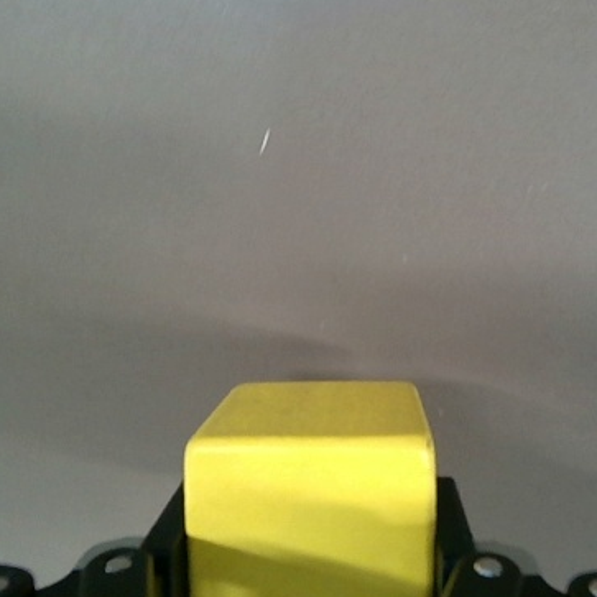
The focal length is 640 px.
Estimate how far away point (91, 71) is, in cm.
18.9
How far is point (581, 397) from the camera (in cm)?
20.2
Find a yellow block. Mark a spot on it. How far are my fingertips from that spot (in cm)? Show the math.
Where the fingertips would meet: at (323, 512), depth: about 16.4 cm
Yellow block: at (310, 517), depth: about 12.5 cm
Forward = object depth - fingertip depth = 12.5 - 16.4 = -3.9 cm
Right of the fingertips: about 0.0 cm
Down from the fingertips: about -1.3 cm
Distance = sqrt(forward^2 + right^2 + down^2) = sqrt((-3.9)^2 + 0.0^2 + (-1.3)^2) = 4.1 cm
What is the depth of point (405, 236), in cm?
19.4
